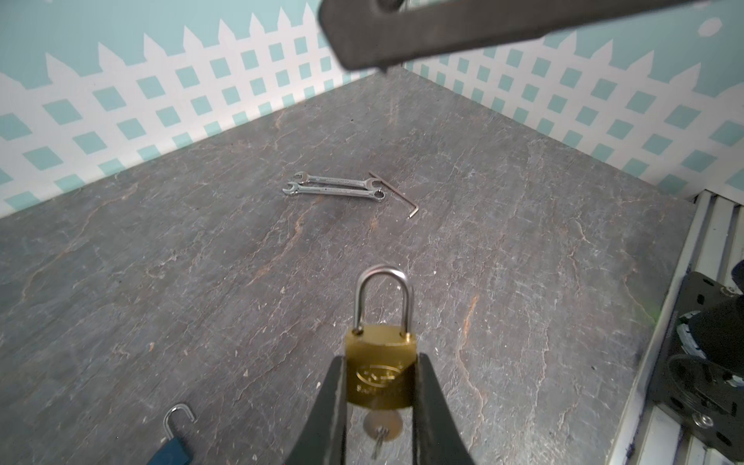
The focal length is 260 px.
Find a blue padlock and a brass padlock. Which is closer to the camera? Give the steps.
Blue padlock: pixel (174, 448), depth ≈ 22.4 cm
Brass padlock: pixel (381, 346), depth ≈ 8.7 cm
Compare the depths: 8.7 < 22.4
Answer: brass padlock
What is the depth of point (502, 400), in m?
0.257
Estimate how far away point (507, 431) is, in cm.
24.2
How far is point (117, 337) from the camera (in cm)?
28.6
